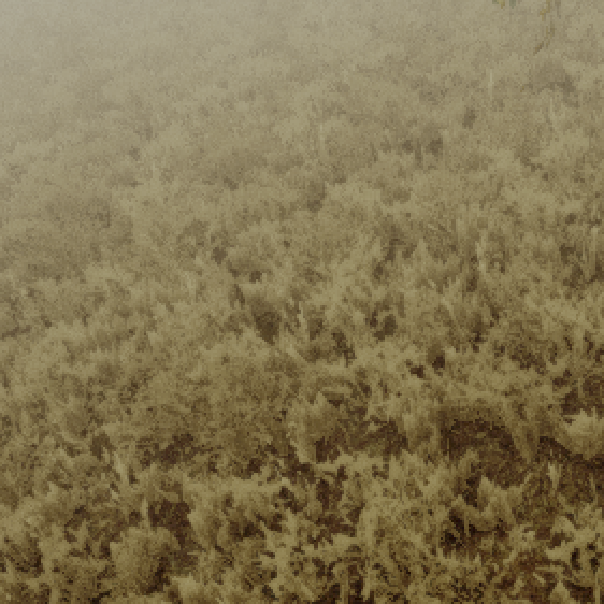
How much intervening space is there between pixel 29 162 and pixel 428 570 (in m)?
6.73

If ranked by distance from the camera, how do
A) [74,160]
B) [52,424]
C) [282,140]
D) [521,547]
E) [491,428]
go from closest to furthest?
1. [521,547]
2. [491,428]
3. [52,424]
4. [282,140]
5. [74,160]

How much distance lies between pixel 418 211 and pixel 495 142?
1309 millimetres

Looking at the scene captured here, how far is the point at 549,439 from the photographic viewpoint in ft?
13.7

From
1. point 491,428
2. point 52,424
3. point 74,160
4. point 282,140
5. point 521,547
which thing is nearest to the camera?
point 521,547

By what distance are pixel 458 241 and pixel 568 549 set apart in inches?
104

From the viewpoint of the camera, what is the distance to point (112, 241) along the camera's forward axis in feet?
23.3

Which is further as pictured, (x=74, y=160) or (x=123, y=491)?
(x=74, y=160)

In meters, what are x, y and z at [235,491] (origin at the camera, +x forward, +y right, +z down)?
(4.19, -0.35, 1.05)

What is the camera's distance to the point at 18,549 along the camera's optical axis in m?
4.41

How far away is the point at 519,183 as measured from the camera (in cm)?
540

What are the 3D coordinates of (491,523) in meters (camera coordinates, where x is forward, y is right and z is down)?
(3.82, 1.05, 1.19)

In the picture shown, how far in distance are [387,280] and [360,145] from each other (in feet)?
6.53

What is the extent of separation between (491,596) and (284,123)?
5185 mm

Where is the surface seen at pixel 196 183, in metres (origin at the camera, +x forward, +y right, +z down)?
(7.38, -1.07, -1.29)

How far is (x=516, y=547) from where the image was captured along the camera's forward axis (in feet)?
12.1

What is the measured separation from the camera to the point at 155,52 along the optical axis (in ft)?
33.5

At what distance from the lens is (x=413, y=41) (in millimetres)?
8124

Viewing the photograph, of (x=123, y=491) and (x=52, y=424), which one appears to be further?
(x=52, y=424)

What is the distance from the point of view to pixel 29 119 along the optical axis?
991 cm

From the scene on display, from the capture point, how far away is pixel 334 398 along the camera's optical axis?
487 centimetres

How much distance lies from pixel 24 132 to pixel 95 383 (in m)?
5.21

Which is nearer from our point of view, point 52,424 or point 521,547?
point 521,547
